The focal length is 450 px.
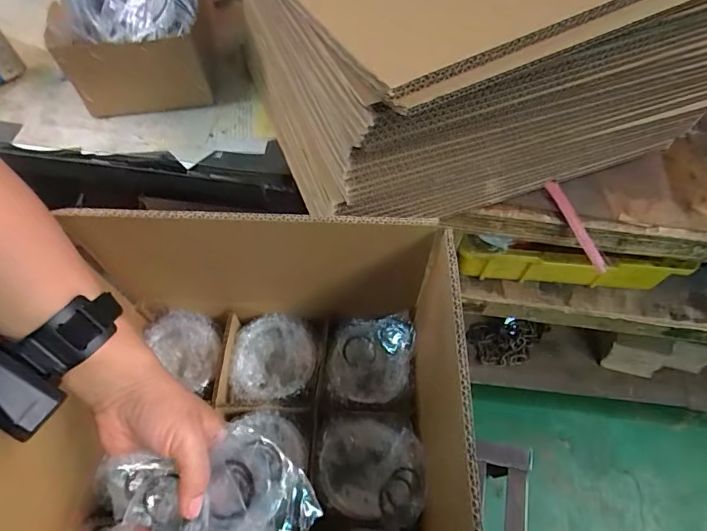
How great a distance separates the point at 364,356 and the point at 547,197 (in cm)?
27.4

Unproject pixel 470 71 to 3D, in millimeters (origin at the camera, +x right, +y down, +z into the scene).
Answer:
(77, -128, 296)

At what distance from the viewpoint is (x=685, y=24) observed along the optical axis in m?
0.39

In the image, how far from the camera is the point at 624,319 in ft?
2.18

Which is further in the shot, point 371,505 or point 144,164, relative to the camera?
point 144,164

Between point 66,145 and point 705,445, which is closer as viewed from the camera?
point 66,145

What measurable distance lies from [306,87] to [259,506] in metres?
0.35

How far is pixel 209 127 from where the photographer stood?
1.732ft

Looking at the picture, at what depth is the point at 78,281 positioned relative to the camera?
31.4 cm

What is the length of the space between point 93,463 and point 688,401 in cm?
106.2

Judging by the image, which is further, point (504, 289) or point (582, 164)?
point (504, 289)

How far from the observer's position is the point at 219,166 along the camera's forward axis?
0.51m

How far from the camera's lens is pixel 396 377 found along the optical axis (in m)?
0.53

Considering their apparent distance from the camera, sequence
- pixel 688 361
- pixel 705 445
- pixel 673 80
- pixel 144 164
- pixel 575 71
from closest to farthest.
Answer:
pixel 575 71, pixel 673 80, pixel 144 164, pixel 688 361, pixel 705 445

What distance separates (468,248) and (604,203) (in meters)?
0.17

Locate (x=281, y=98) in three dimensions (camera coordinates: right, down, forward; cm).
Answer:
(-7.8, -17.9, 48.5)

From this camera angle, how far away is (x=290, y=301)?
1.707ft

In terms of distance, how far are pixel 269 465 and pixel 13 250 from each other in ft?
0.76

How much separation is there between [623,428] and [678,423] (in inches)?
5.70

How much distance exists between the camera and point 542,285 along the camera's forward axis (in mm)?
675

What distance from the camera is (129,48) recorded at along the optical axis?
487 millimetres

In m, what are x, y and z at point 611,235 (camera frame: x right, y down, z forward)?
(0.282, -0.033, 0.493)

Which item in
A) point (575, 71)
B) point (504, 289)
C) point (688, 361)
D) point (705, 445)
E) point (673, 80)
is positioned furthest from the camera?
point (705, 445)
